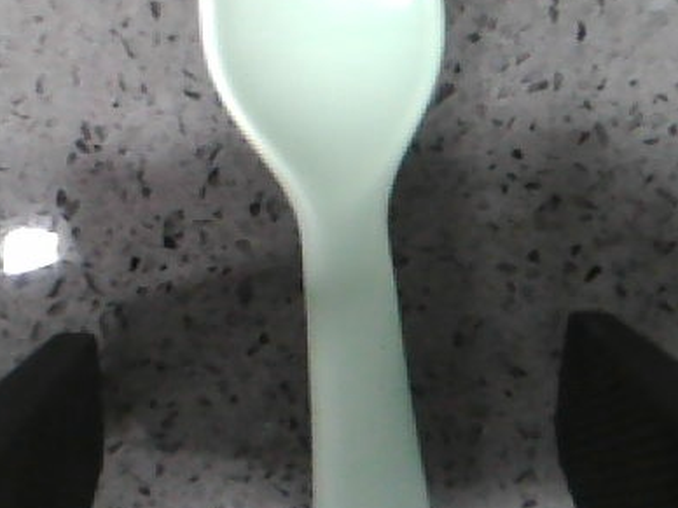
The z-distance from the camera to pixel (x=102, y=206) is 14 cm.
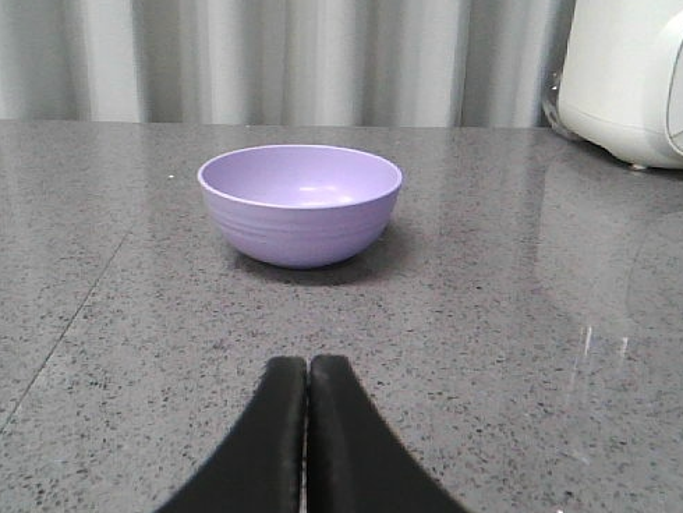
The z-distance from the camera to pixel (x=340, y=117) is 82 cm.
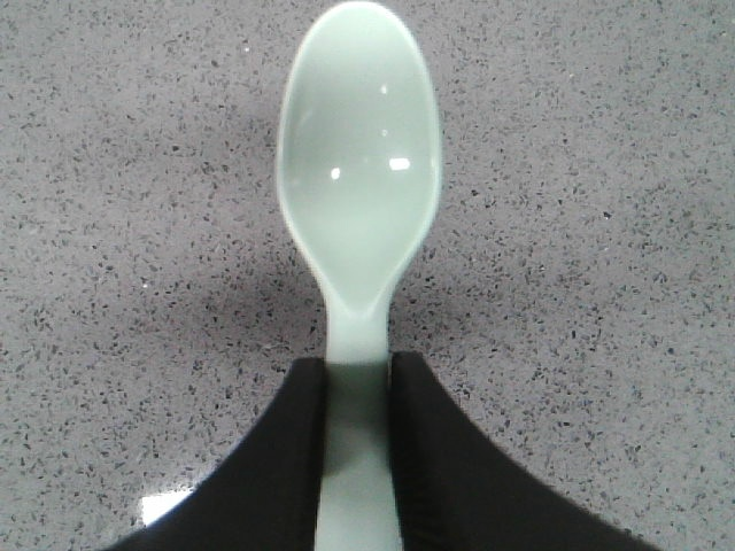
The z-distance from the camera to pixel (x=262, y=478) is 7 cm.
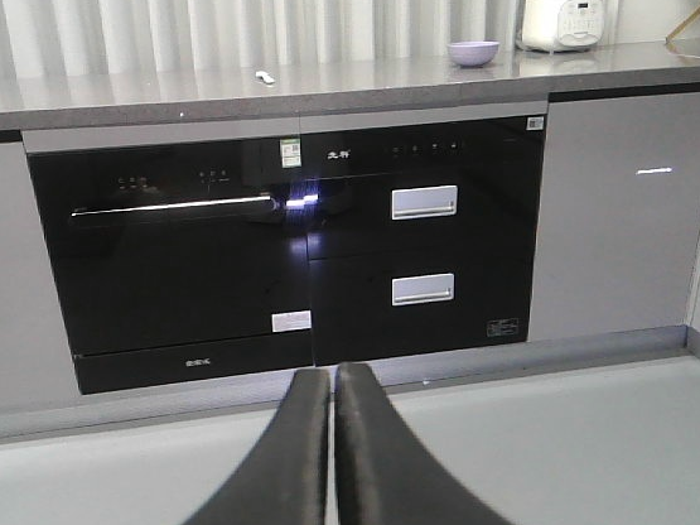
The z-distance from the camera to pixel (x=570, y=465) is 144 cm.
